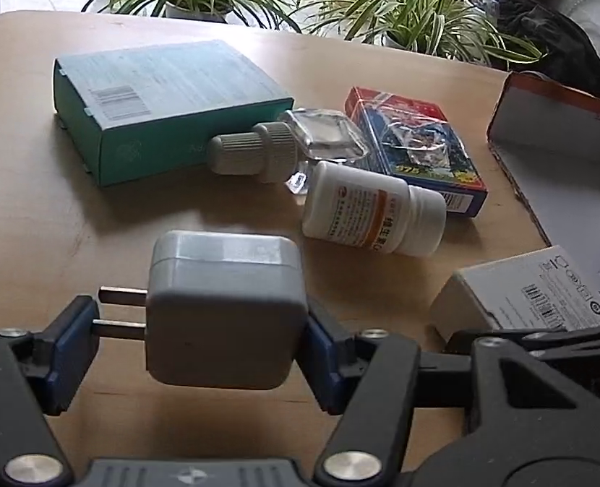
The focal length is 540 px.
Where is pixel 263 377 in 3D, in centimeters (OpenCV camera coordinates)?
(-0.9, 3.5, 13.7)

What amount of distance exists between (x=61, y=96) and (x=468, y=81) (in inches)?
12.31

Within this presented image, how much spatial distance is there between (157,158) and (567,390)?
0.616ft

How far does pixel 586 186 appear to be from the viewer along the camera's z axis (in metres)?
0.328

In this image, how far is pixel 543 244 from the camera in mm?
273

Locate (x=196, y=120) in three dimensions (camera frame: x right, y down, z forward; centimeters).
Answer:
(-4.4, -5.3, 22.4)

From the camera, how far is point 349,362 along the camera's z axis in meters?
0.113

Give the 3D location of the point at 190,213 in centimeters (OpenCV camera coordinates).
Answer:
(-4.5, -1.2, 22.0)

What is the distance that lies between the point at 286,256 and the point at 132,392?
67 mm

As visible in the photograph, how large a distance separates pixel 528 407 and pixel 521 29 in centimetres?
143.3

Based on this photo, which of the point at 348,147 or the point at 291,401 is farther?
the point at 348,147

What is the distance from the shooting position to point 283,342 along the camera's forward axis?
131 mm

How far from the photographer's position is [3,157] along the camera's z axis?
0.702 feet

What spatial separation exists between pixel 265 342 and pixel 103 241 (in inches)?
3.84

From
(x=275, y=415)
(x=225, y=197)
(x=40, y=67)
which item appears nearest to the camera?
(x=275, y=415)

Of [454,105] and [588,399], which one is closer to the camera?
[588,399]

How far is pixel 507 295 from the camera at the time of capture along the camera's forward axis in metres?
0.195

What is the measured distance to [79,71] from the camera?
225 mm

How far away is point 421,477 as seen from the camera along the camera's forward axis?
2.46 inches

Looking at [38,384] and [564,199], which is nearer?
[38,384]

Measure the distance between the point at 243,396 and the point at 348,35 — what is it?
1026 mm

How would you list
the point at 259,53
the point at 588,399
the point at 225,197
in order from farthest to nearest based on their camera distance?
1. the point at 259,53
2. the point at 225,197
3. the point at 588,399

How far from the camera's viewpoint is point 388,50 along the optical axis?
0.412 meters
